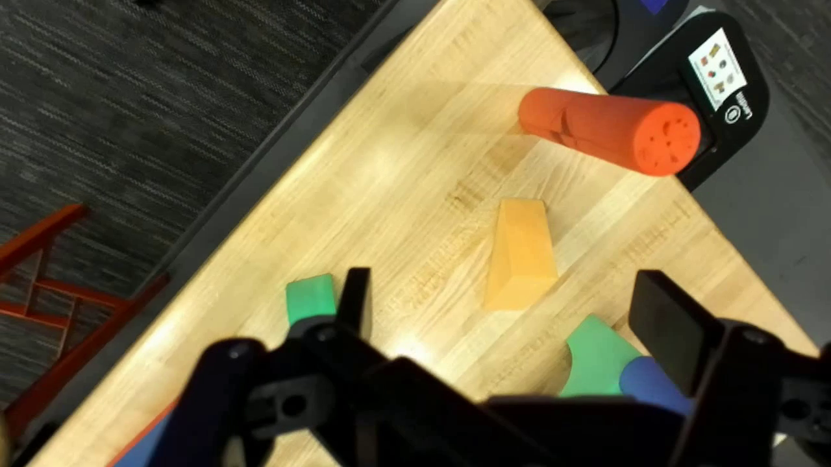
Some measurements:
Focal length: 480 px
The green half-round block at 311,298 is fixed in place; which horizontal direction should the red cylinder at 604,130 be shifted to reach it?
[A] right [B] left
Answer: B
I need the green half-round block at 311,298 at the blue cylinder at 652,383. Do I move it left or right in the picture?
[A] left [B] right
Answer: B
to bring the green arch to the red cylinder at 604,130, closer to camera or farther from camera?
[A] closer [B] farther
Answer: A
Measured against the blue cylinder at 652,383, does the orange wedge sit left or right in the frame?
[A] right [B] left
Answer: B
